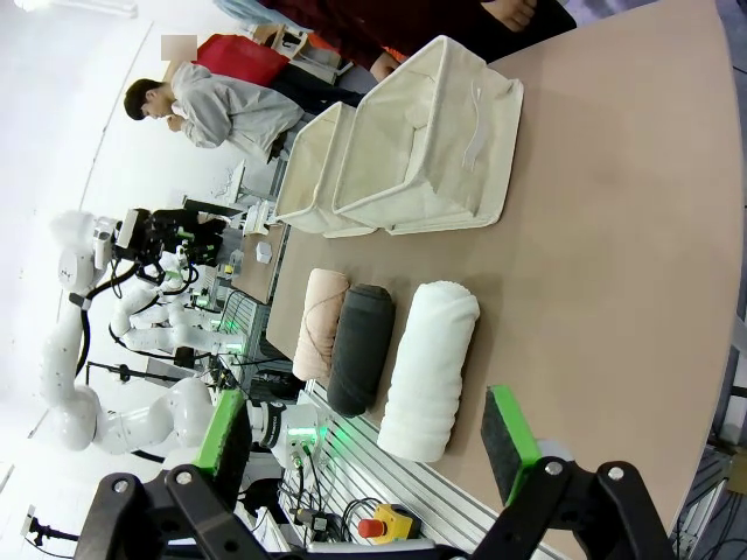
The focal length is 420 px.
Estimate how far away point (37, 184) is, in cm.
375.2
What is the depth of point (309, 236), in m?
1.119
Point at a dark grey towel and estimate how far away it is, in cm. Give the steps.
Pixel: (367, 315)
Edge pixels: (346, 416), (373, 286)
Size in pixels = √((373 − 346)² + (416 − 286)²) = 133 px
Physical size ≈ 20.9 cm
Depth = focal length × physical size / size in pixels = 420 × 20.9 / 133 = 66.0 cm
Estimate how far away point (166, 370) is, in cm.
292.3
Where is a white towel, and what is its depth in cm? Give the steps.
Pixel: (445, 312)
Edge pixels: (409, 458), (450, 282)
Size in pixels = √((450 − 409)² + (458 − 282)²) = 181 px
Physical size ≈ 21.2 cm
Depth = focal length × physical size / size in pixels = 420 × 21.2 / 181 = 49.2 cm
